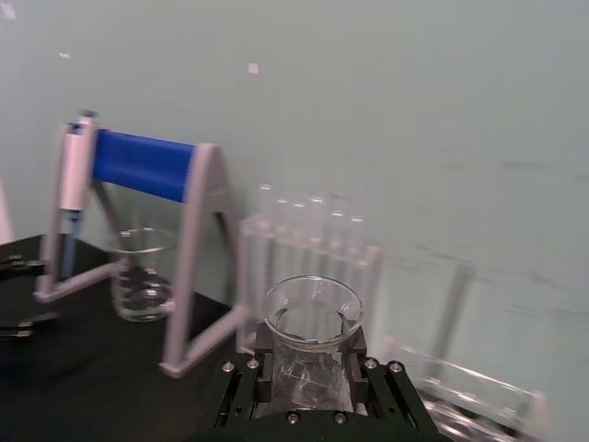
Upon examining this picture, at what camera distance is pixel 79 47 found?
0.616 meters

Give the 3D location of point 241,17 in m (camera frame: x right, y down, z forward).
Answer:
(-0.061, -0.248, 0.436)

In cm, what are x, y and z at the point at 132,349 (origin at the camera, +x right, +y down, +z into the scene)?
(-21.1, 16.9, 47.5)

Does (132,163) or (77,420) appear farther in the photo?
(132,163)

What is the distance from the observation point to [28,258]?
685 millimetres

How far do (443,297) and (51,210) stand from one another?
554 millimetres

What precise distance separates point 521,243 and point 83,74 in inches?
27.89

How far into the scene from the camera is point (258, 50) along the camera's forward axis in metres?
0.435

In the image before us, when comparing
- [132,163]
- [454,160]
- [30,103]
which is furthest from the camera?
[30,103]

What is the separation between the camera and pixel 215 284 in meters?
0.591

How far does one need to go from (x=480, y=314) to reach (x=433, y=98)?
22.8 cm

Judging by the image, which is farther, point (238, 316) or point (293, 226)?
point (238, 316)

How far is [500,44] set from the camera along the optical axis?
310 mm

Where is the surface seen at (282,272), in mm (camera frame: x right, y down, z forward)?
(-12, 69, 494)

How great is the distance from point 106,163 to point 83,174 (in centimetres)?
3.4

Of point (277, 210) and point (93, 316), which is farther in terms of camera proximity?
point (93, 316)

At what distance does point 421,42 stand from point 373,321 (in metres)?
0.316

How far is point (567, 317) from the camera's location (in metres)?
0.338

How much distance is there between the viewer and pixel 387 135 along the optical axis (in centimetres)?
38.1

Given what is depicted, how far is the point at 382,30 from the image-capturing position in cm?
35.6

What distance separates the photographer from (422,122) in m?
0.359

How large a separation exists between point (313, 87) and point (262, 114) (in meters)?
0.079

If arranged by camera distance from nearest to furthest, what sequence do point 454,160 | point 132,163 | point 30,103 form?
point 454,160 → point 132,163 → point 30,103
